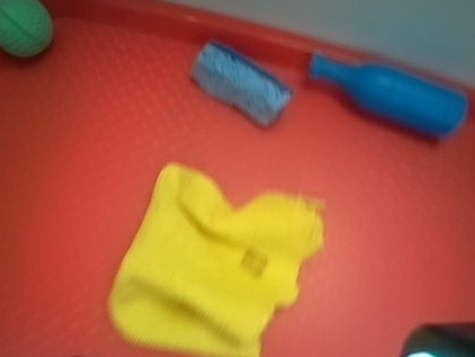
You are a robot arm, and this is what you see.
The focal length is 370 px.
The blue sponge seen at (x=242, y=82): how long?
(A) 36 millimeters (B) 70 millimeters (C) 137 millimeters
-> B
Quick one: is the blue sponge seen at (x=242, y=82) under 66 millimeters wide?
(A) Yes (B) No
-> A
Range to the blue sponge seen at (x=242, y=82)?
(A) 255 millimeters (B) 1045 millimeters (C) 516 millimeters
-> A
